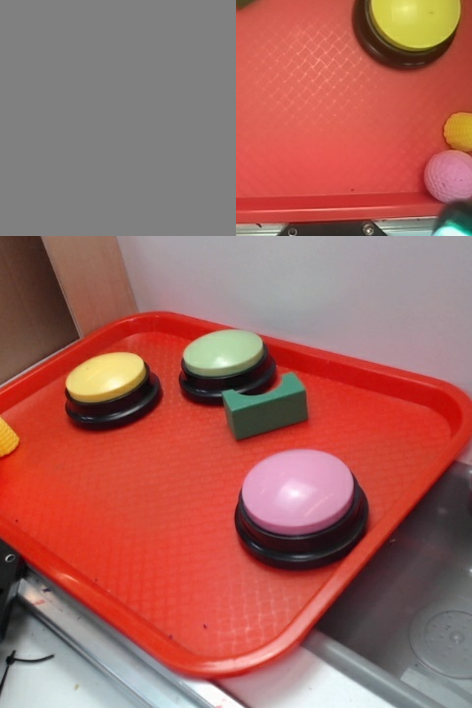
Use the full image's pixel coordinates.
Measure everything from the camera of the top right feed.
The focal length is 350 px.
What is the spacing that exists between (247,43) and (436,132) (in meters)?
0.174

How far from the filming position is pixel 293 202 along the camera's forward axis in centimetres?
26.9

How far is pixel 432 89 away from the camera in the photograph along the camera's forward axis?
303 millimetres

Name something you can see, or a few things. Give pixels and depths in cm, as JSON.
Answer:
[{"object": "pink ball", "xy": [451, 176], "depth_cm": 25.9}, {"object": "yellow cone", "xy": [470, 132], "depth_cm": 27.2}]

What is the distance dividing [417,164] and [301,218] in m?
0.106

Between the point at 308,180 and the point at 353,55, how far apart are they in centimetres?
11.0

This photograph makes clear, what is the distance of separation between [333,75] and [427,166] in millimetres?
105

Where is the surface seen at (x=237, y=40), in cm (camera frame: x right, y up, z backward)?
(-9.7, 6.6, -28.2)

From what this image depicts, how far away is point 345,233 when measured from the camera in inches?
10.46

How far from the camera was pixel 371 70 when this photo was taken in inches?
11.66

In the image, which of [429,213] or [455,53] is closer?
[429,213]

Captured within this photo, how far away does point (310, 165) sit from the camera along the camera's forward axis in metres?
0.280

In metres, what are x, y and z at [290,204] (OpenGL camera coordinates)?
(-0.049, -0.068, -0.267)

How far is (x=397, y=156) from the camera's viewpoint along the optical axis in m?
0.292

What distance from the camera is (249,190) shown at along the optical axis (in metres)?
0.271

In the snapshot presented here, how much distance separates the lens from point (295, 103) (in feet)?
0.930
